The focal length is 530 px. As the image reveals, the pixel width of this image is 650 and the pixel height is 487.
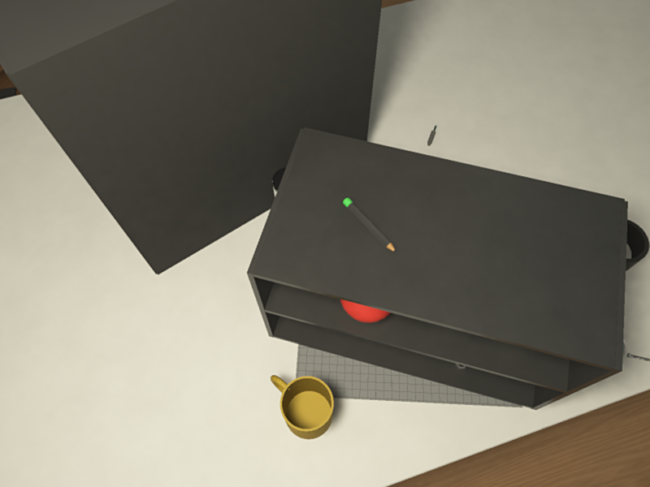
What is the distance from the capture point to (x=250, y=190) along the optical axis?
0.953m

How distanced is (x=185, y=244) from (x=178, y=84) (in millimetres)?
366

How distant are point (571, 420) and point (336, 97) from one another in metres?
1.289

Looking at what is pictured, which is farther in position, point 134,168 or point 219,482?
point 219,482

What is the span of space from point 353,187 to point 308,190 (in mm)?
62

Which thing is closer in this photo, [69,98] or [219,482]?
[69,98]

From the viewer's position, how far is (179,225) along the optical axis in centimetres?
90.4

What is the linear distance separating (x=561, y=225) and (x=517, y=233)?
0.061 metres

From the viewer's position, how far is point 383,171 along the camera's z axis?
745mm

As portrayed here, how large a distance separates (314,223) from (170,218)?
291 millimetres

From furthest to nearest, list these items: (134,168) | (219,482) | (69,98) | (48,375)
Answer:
(48,375)
(219,482)
(134,168)
(69,98)

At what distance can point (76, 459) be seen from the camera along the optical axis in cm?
84.6

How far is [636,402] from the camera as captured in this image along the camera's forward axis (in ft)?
5.355

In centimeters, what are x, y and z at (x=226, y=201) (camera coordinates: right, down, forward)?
(-17.4, -7.4, 93.4)

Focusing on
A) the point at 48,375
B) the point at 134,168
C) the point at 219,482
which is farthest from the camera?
the point at 48,375

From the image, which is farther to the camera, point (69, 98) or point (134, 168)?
point (134, 168)

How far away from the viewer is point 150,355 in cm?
92.0

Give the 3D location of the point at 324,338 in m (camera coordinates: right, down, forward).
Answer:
(-0.001, 0.166, 0.923)

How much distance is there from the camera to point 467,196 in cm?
72.7

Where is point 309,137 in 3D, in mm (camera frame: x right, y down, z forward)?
(-23, -154, 772)

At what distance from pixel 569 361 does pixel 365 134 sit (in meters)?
0.550

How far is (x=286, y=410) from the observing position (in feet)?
2.825

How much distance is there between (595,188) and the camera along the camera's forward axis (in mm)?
1066
